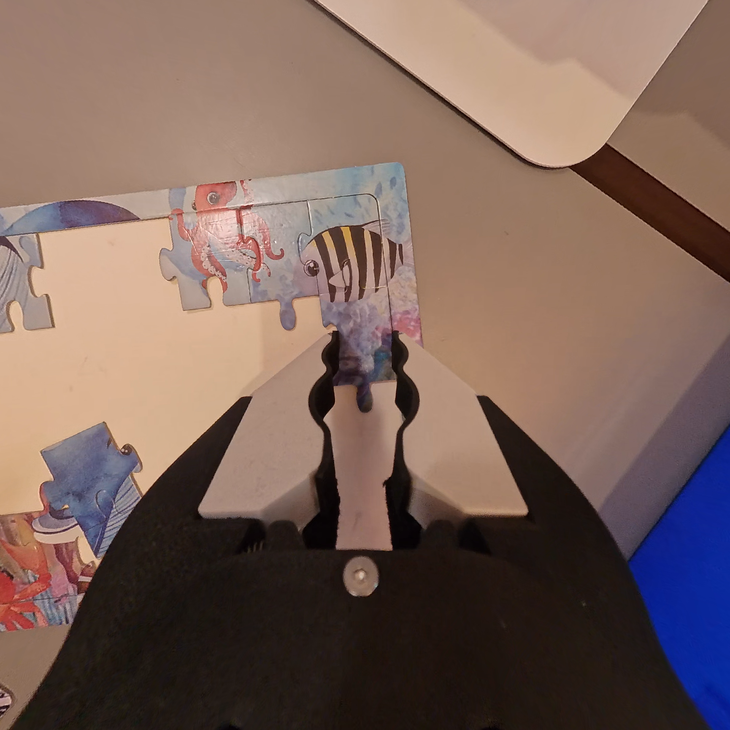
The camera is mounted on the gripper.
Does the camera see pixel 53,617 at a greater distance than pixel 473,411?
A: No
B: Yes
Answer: B
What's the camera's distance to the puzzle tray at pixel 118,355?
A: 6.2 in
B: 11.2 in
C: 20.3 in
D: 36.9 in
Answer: A
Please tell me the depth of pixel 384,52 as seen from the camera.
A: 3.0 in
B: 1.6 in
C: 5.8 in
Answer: C
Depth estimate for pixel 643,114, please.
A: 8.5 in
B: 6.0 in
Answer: B
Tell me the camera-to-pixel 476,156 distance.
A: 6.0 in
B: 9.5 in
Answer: A
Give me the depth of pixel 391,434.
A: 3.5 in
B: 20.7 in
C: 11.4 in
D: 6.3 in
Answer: D
